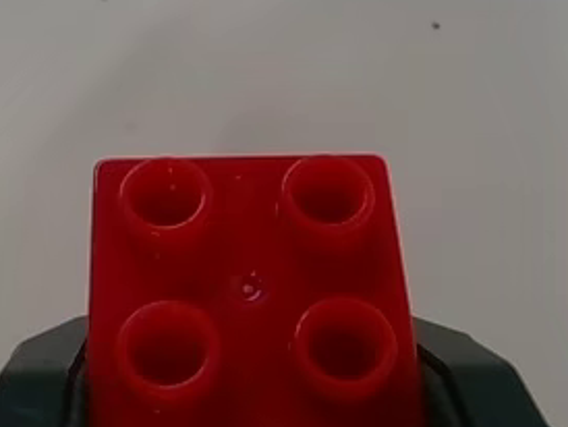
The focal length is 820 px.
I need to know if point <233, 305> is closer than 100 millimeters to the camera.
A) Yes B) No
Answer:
A) Yes
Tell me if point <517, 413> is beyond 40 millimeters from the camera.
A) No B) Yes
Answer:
B) Yes
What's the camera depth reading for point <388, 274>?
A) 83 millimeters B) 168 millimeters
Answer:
A) 83 millimeters
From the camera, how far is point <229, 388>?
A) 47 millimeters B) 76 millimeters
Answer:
B) 76 millimeters
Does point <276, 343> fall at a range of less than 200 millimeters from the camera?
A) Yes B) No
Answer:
A) Yes
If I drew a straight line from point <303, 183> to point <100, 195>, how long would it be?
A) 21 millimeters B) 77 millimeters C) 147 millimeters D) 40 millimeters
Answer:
A) 21 millimeters
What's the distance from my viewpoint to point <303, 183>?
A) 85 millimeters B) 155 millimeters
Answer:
A) 85 millimeters
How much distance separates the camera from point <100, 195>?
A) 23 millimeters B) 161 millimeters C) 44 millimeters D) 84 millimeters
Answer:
D) 84 millimeters
